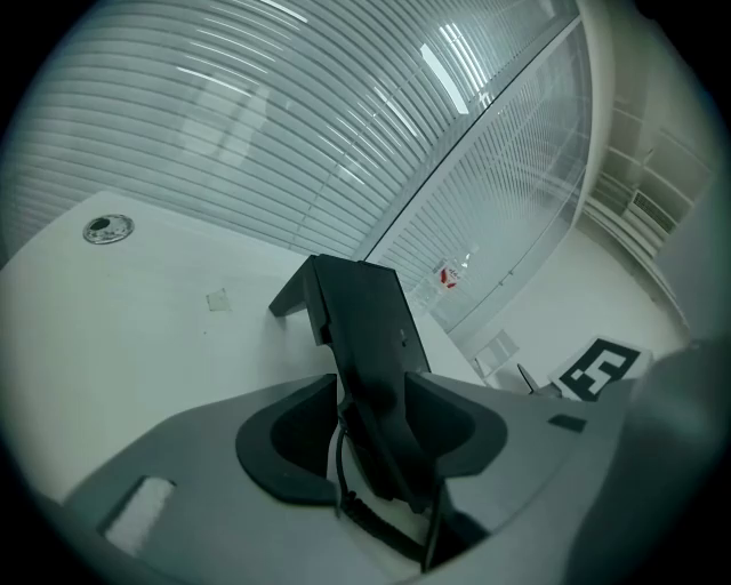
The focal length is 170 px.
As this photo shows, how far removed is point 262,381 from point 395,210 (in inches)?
14.99

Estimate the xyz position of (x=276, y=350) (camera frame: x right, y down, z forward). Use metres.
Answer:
(-0.088, 0.057, 0.151)

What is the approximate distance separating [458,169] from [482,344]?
2083mm

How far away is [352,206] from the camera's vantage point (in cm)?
33.6

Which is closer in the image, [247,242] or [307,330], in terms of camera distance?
[307,330]

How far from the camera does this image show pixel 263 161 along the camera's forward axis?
20.9cm

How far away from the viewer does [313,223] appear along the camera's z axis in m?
0.326

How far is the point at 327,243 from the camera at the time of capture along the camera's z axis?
373 millimetres

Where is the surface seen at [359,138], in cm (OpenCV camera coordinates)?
(-1.5, -27.1, 24.5)

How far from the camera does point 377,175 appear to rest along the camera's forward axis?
1.012ft

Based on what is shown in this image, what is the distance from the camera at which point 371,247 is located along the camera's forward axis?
1.279 ft

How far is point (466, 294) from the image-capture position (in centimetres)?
91.3

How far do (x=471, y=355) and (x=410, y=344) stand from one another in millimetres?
2203

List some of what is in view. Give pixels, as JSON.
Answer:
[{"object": "long black plastic telephone handset", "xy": [366, 343]}]

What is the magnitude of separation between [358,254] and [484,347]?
1.809 metres

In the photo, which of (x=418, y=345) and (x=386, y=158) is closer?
(x=418, y=345)

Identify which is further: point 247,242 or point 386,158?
point 386,158

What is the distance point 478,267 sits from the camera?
76.2 centimetres
